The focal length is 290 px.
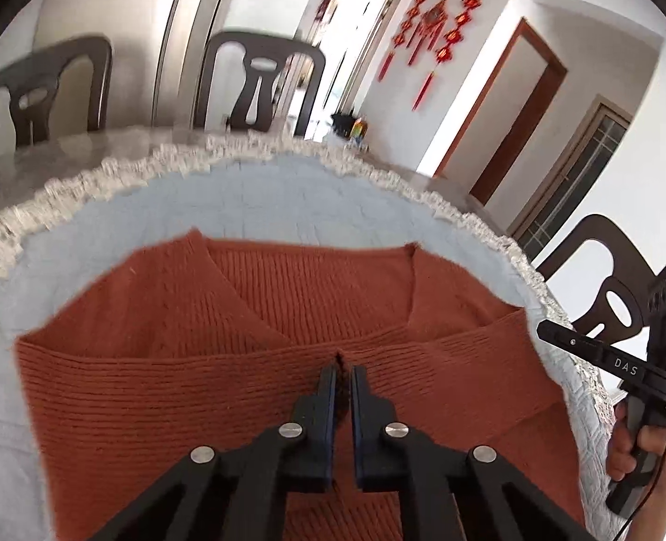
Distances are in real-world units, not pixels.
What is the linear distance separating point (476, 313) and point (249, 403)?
200 mm

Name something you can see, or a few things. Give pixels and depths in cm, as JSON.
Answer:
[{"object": "chair", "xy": [261, 81], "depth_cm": 76.1}, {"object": "blue quilt", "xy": [270, 197], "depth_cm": 26.3}, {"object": "sweater", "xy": [261, 379], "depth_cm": 12.9}]

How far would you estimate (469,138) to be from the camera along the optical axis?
2208mm

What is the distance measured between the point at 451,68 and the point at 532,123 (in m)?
1.02

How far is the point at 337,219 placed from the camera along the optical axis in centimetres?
27.3

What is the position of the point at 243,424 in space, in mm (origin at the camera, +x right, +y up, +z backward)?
(-40, -68, -110)

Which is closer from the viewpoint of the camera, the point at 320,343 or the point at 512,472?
the point at 512,472

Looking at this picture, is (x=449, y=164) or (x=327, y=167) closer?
(x=327, y=167)

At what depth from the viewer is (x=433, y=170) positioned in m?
2.24

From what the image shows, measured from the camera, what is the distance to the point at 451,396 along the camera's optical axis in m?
0.16

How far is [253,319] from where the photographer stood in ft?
0.51

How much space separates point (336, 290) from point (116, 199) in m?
0.21

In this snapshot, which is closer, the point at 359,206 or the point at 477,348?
the point at 477,348

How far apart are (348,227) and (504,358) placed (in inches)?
7.17

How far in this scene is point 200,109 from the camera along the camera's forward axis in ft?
2.39

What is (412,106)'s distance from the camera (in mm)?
2233

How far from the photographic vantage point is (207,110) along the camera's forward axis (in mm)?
749

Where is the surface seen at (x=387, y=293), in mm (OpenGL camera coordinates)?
(41, -17, -213)
